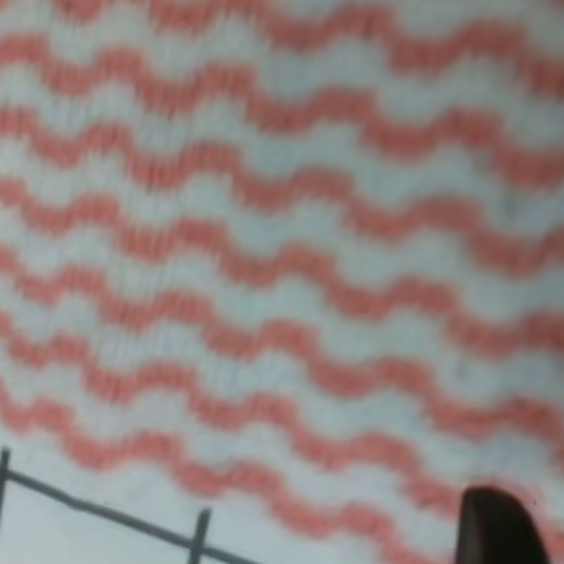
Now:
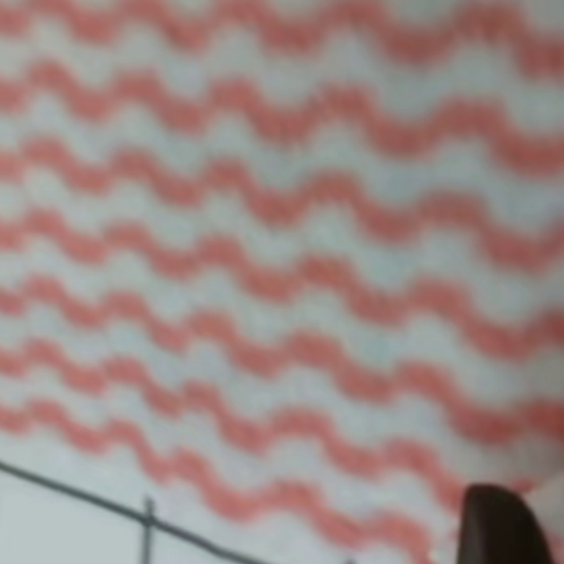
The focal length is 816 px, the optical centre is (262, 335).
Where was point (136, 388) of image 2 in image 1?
[0, 340]
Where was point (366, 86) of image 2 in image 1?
[244, 70]
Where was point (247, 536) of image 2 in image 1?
[102, 485]
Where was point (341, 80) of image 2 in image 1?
[221, 62]
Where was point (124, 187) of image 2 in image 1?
[3, 142]
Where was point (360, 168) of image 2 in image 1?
[233, 144]
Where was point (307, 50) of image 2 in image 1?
[192, 31]
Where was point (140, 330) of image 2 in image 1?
[9, 283]
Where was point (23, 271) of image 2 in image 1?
out of view
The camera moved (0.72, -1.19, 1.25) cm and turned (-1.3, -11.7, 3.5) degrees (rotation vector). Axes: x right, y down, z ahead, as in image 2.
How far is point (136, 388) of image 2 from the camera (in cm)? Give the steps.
In image 1: (0, 340)
Lens distortion: small
With the camera's turn undone = (0, 340) rotated by (1.3, 11.7, -3.5) degrees = (175, 332)
Parallax in y = 332 - 388 = -56 px
Pixels from centre = 332 - 335 = -3 px
Depth = (focal length · move down - pixels from centre · move ahead) / parallax = (816 · (-1.19) - (-3) · 1.25) / (-56) = (-971.04 - (-3.75)) / (-56) = -967.29 / (-56) = 17.3 cm
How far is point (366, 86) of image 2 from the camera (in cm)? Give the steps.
In image 1: (244, 70)
Lens distortion: small
With the camera's turn undone = (244, 70) rotated by (1.3, 11.7, -3.5) degrees = (395, 42)
Parallax in y = 42 - 86 = -44 px
Pixels from centre = 42 - 335 = -293 px
Depth = (focal length · move down - pixels from centre · move ahead) / parallax = (816 · (-1.19) - (-293) · 1.25) / (-44) = (-971.04 - (-366.25)) / (-44) = -604.79 / (-44) = 13.7 cm
